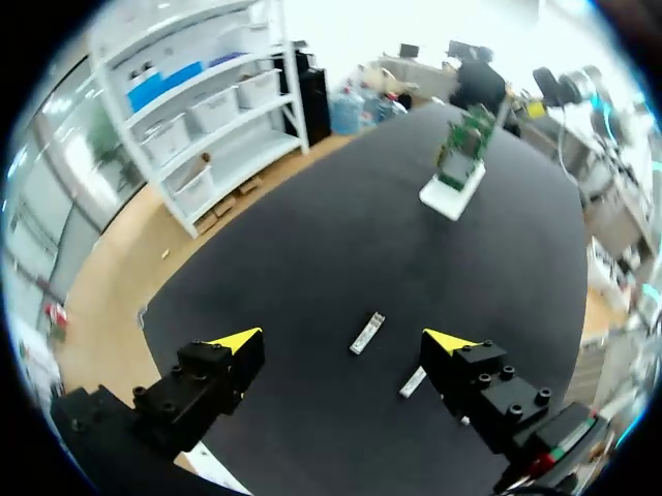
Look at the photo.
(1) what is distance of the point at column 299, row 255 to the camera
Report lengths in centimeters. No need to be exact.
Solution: Its depth is about 31 centimeters.
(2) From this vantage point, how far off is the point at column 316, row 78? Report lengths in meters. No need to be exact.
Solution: About 1.32 meters from the camera.
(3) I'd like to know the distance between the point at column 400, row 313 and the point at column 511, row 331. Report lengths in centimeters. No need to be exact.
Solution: ~18 centimeters
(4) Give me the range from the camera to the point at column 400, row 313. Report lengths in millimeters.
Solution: It's 261 millimeters away.
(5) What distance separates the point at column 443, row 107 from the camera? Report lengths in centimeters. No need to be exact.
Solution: It's roughly 65 centimeters from the lens.
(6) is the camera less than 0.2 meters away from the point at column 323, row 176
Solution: nope
